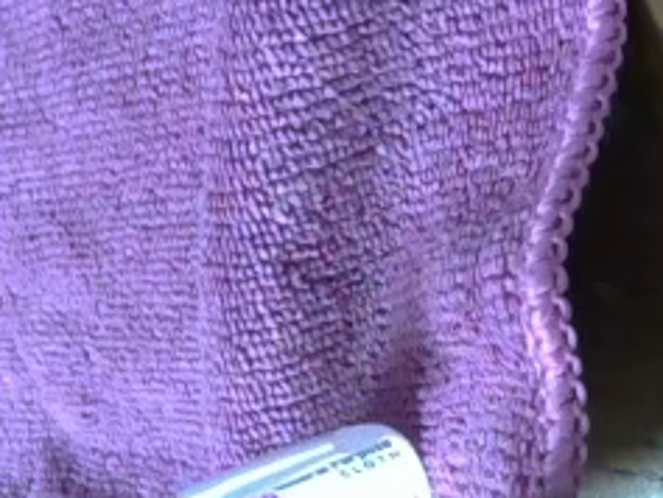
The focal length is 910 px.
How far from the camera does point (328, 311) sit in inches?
4.94

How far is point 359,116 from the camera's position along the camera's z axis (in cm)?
11.5

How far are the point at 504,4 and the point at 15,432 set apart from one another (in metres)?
0.132

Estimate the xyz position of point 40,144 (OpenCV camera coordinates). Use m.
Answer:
(-0.047, -0.018, 0.166)

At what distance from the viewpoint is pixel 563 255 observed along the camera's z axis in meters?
0.096

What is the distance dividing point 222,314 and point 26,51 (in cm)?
6.0

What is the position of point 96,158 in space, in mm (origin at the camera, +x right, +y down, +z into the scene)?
(-36, -15, 157)

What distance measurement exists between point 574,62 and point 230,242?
0.190 feet

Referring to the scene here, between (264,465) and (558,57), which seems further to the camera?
(264,465)

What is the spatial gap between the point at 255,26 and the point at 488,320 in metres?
0.049

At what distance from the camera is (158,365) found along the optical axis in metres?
0.155

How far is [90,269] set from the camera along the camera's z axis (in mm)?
163

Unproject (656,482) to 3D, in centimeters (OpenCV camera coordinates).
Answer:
(3.8, 2.8, 10.3)

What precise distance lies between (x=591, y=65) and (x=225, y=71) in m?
0.054

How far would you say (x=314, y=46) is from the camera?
0.381 feet

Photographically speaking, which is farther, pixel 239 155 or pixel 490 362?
pixel 239 155

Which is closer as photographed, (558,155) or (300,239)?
(558,155)

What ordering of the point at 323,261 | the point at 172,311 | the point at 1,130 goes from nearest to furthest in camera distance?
the point at 323,261 → the point at 172,311 → the point at 1,130

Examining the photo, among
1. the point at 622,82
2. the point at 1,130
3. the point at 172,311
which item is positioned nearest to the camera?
the point at 622,82

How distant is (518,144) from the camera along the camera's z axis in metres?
0.101

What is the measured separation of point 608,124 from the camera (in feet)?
0.314

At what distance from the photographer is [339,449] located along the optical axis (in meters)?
0.126

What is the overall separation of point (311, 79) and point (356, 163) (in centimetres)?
1.2
